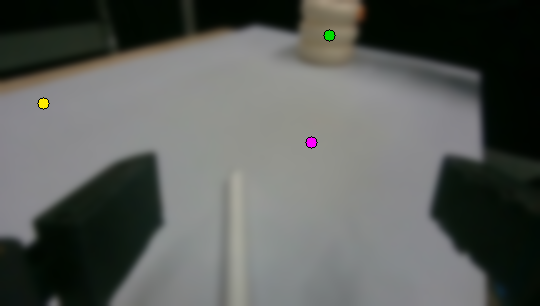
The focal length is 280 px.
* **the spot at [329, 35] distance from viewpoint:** 0.45 meters
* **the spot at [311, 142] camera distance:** 0.29 meters
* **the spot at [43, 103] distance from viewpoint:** 0.32 meters
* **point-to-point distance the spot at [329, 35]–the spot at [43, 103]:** 0.41 meters
